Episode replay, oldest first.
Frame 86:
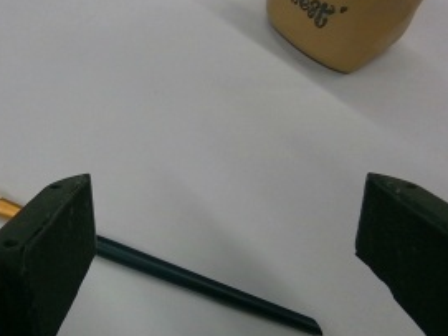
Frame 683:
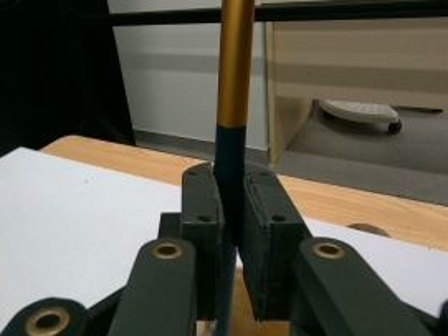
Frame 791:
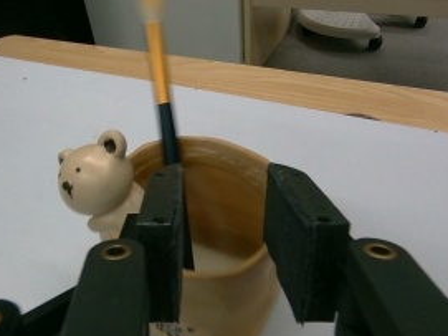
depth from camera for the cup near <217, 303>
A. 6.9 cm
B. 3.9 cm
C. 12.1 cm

C

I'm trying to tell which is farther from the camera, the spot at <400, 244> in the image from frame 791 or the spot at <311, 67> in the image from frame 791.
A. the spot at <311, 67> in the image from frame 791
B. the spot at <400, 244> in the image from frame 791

A

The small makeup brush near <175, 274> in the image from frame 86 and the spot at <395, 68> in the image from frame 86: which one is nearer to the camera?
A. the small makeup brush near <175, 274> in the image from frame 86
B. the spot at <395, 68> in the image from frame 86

A

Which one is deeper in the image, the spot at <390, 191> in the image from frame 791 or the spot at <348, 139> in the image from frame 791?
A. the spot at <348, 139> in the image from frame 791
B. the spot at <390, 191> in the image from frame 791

A

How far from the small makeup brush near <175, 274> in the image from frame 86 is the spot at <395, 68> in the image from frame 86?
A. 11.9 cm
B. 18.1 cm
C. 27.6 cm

B

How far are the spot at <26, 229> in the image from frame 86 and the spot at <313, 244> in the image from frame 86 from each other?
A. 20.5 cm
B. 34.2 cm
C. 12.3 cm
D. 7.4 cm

C

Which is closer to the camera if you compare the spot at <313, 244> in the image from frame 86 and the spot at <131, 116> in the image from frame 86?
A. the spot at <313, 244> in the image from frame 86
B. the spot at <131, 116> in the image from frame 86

A

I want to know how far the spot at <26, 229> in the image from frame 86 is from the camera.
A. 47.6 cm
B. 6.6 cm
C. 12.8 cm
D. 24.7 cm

B

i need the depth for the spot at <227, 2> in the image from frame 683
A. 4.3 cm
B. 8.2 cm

B

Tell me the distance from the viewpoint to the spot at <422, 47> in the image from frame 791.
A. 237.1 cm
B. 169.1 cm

B

